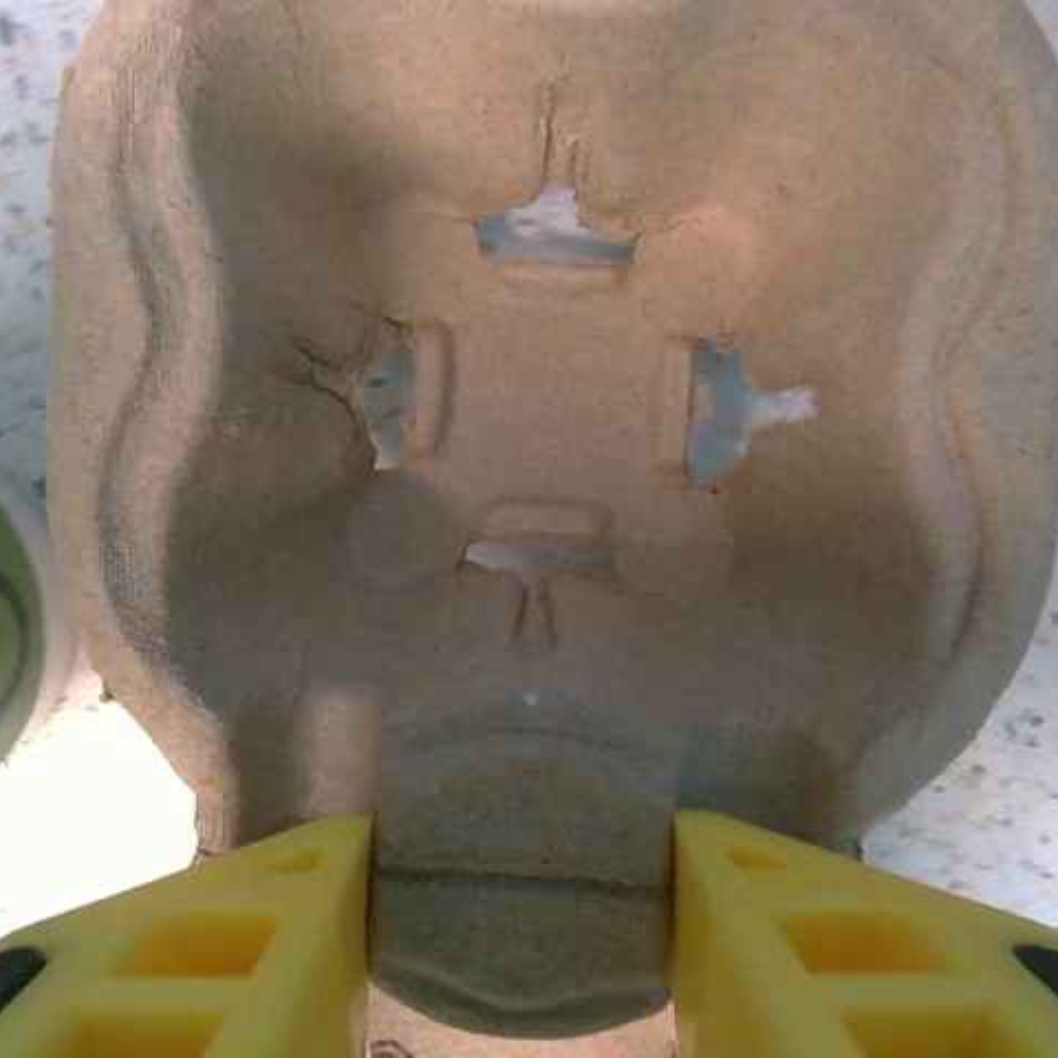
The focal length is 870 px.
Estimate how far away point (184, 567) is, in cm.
9.3
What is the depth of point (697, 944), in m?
0.076
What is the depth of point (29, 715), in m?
0.135
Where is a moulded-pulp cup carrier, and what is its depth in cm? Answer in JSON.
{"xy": [549, 441], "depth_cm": 12.8}
